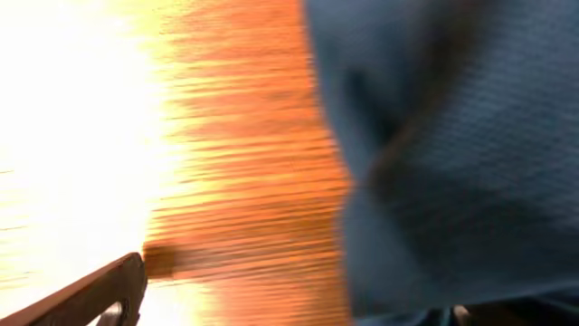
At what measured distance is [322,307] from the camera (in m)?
0.11

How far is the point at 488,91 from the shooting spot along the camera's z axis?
8.1cm

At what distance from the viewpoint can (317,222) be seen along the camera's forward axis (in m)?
0.10

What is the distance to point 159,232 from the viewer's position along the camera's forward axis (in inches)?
3.90

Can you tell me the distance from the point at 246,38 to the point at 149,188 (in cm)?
5.8

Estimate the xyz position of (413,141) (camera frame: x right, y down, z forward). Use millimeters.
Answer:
(39, -7, 91)

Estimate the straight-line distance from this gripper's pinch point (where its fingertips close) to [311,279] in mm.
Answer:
17

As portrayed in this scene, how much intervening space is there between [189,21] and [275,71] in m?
0.03

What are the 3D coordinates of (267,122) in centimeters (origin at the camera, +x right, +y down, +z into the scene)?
(-0.7, -1.3, 9.7)

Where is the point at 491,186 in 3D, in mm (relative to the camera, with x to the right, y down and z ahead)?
(57, 6, 82)

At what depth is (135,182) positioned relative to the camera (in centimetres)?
9.6

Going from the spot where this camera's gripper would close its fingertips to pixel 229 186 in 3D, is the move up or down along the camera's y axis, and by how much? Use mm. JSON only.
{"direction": "up", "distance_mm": 26}

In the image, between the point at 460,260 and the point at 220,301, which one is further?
the point at 220,301

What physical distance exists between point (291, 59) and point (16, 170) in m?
0.09

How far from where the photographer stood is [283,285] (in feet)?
0.35

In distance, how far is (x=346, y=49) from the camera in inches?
3.66

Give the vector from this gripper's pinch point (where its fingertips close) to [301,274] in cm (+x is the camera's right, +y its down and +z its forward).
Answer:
(0.5, 0.6, 1.1)

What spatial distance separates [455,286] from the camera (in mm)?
81

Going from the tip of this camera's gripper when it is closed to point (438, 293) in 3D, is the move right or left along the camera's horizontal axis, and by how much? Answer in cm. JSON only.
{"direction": "right", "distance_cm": 4.6}

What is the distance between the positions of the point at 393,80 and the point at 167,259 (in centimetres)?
9.6

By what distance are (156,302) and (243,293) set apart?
0.101ft

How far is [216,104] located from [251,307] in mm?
73

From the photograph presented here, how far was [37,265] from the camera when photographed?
9.7cm
